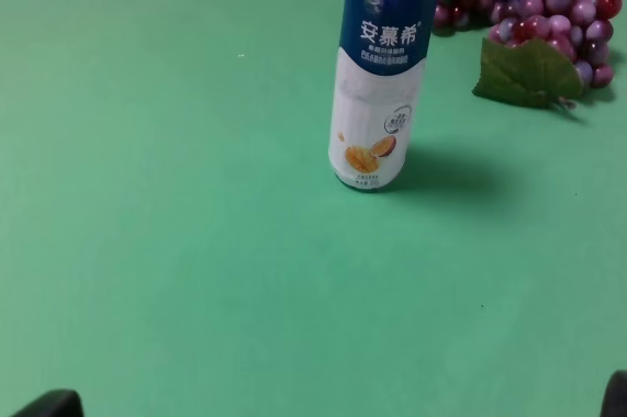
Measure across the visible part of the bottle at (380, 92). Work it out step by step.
Actual size ≈ 4.3 cm
Edges: (335, 87), (417, 97)
Size in the image = sqrt((417 - 335)^2 + (97 - 87)^2) = 83 px
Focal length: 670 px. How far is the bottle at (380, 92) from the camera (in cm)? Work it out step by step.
Depth = focal length * actual size / size in the image = 670 * 4.3 / 83 = 34.7 cm
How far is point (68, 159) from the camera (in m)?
0.419
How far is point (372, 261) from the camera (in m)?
0.382
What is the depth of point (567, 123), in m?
0.447
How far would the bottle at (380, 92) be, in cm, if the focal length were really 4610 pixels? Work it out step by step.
Depth = focal length * actual size / size in the image = 4610 * 4.3 / 83 = 238.8 cm
